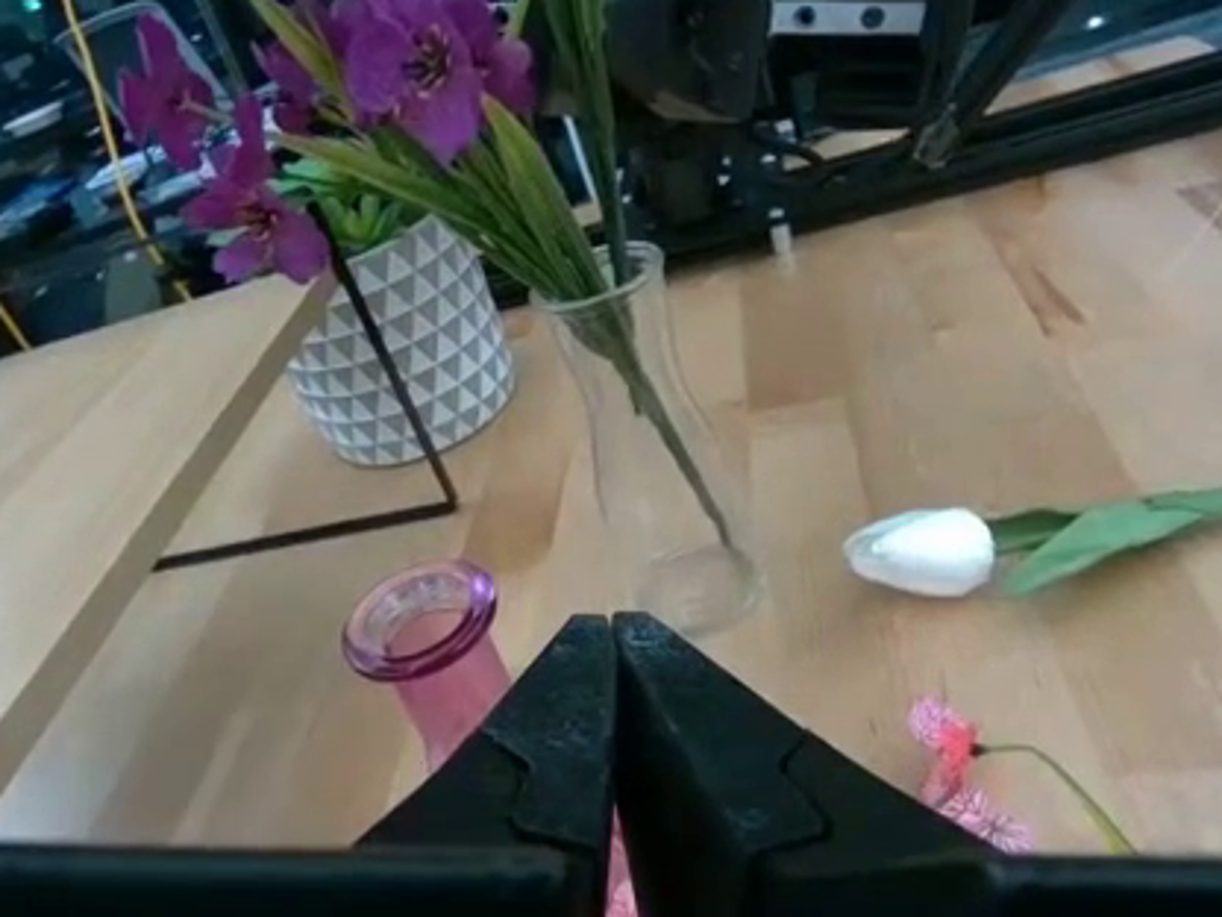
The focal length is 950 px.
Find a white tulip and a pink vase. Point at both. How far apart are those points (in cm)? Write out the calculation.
White tulip: at (920, 551), depth ≈ 33.1 cm
Pink vase: at (418, 633), depth ≈ 20.0 cm
Offset across the image ≈ 16.4 cm
Depth offset = 33.1 − 20.0 = 13.1 cm
Distance = √(offset across the image² + depth offset²) = √(16.4² + 13.1²) = 21.0 cm
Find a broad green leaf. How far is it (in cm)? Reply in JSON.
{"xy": [1123, 524], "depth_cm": 32.3}
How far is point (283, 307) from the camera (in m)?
0.398
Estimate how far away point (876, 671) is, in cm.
33.4
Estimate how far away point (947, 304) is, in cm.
50.8
